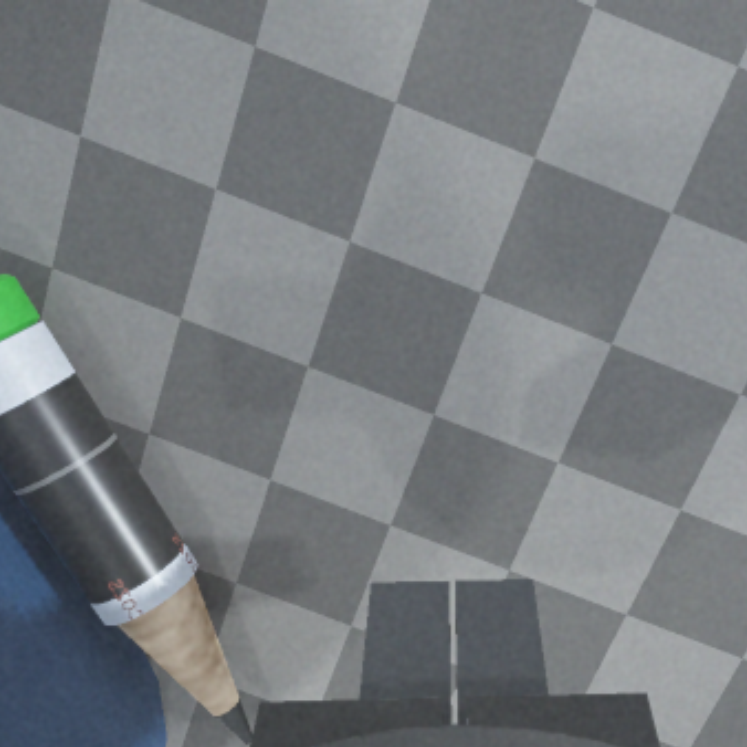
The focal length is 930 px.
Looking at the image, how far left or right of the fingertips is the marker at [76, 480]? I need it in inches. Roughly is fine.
left: 2
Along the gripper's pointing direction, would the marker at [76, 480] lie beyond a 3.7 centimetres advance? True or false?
False.
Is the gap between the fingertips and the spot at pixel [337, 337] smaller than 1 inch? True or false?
False.
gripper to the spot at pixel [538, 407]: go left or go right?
right
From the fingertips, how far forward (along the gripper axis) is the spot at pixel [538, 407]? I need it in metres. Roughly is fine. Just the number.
0.03
